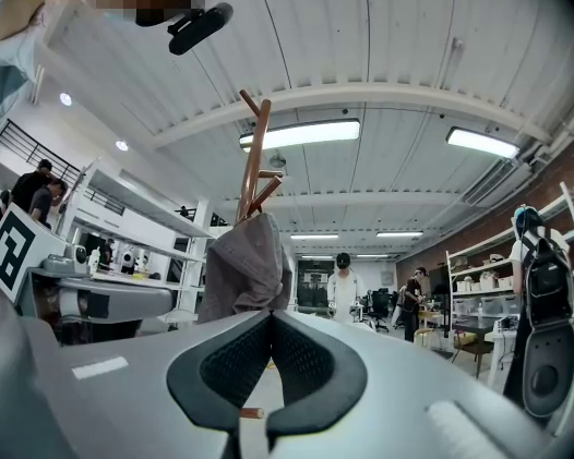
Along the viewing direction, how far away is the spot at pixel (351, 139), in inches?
The spot at pixel (351, 139) sits about 58.4in away.
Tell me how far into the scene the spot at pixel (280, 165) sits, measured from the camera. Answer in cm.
About 187.5cm.
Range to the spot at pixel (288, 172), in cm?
266.2cm.
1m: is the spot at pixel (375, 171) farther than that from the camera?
Yes
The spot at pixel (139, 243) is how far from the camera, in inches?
Approximately 52.9in.
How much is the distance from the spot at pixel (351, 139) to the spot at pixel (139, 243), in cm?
243.8cm or so.
